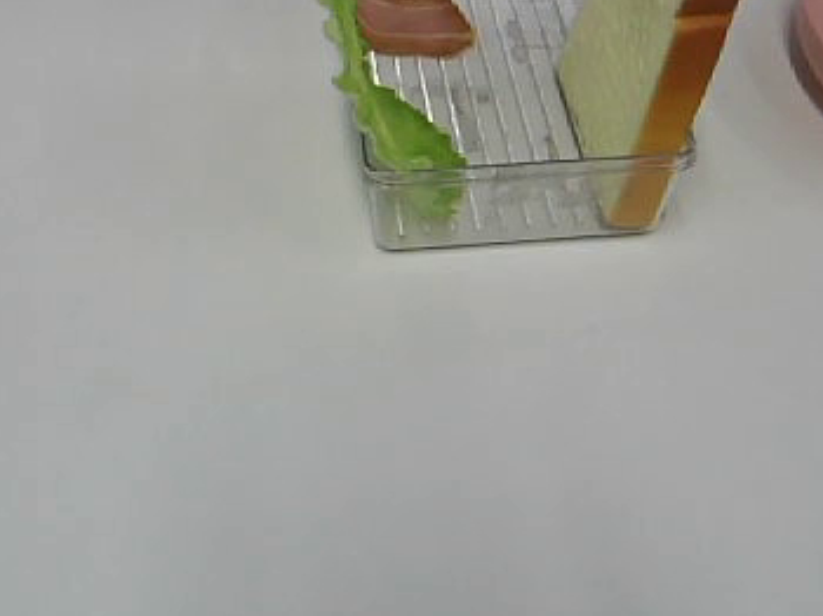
fingertips—the lettuce leaf at pixel 372,118 distance? Report lengths in centimetres. Approximately 36.5 centimetres.
